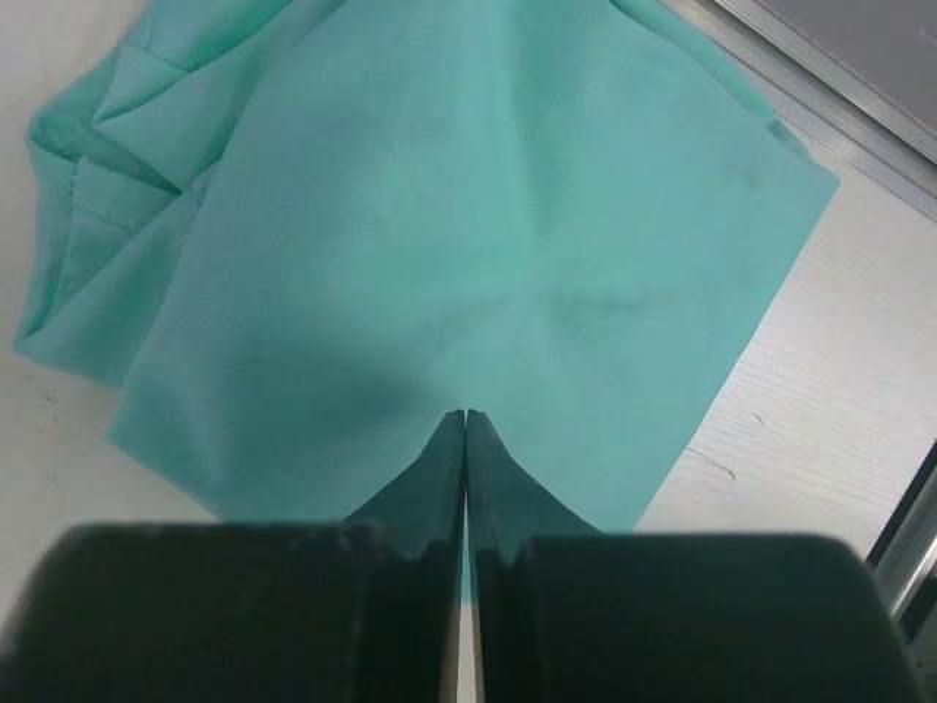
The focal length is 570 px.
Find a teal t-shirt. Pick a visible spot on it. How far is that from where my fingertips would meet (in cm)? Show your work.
Where the fingertips would meet: at (464, 426), depth ≈ 14.9 cm
Teal t-shirt: at (441, 220), depth ≈ 15.4 cm
Ahead = object depth − fingertip depth = 15.4 − 14.9 = 0.5 cm
Right of the fingertips ≈ -0.6 cm
Down from the fingertips ≈ -5.5 cm
Distance = √(ahead² + right² + down²) = √(0.5² + (-0.6)² + (-5.5)²) = 5.6 cm
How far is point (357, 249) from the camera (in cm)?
14.2
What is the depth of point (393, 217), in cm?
14.7
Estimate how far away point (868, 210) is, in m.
0.239
